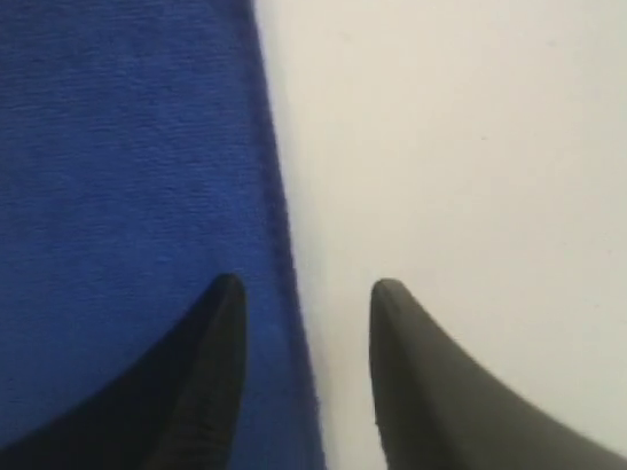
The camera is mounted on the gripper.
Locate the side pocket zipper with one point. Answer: not in frame
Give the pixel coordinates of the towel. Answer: <91, 149>
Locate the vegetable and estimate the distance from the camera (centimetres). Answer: not in the image
